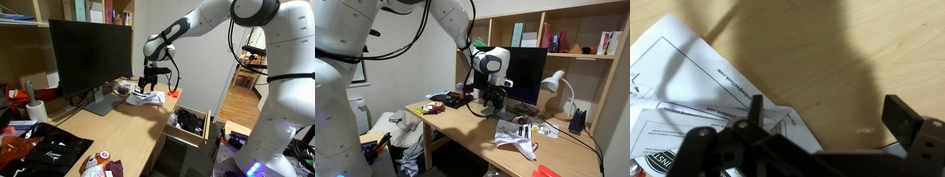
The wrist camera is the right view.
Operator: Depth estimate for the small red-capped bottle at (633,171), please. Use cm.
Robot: ~30.0 cm
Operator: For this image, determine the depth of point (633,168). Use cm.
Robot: ~29.9 cm
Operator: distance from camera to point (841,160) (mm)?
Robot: ~94 mm
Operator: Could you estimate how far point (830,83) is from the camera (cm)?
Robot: ~31.0 cm
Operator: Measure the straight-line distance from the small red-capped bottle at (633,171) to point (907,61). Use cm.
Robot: ~40.7 cm
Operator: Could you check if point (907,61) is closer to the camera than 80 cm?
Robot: yes
